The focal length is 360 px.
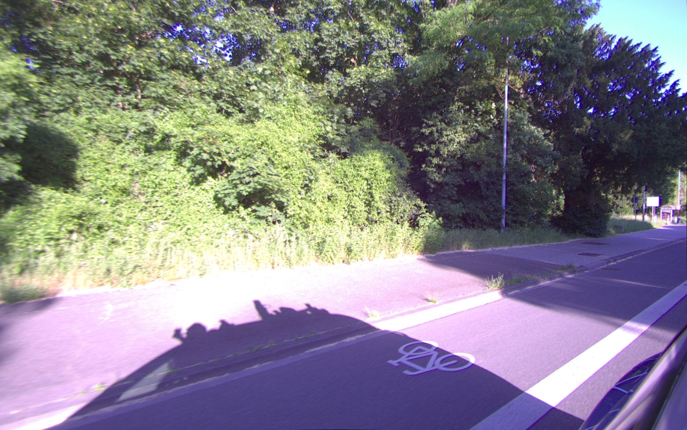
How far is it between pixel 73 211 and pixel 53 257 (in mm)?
1121

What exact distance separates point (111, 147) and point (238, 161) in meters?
3.62

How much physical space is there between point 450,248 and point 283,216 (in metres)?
5.86

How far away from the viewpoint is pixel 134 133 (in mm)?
10723

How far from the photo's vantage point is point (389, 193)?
12011mm

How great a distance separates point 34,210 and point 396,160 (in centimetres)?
1006

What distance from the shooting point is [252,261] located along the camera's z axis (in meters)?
7.63

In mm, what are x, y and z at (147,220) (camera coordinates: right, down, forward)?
(-5028, 243, 9318)

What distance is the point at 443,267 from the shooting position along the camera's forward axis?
8595 millimetres

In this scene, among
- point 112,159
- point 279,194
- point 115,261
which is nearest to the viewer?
point 115,261

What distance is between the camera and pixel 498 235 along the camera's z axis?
13399 millimetres

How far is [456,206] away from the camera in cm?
1423

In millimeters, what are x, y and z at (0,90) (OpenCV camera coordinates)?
(-5628, -1923, 5904)

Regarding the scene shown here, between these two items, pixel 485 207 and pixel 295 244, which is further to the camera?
pixel 485 207

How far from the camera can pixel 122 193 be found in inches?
372

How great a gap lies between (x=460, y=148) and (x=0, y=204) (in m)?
14.1

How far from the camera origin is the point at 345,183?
12.3 m

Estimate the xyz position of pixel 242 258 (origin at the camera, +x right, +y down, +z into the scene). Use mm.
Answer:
(-2035, 964, 7496)

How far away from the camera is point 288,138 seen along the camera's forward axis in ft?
32.0

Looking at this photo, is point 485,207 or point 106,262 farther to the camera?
point 485,207

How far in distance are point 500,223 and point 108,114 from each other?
14.8 metres

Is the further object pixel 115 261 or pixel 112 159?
pixel 112 159

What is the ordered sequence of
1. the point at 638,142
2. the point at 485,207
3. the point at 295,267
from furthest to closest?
the point at 638,142 > the point at 485,207 > the point at 295,267
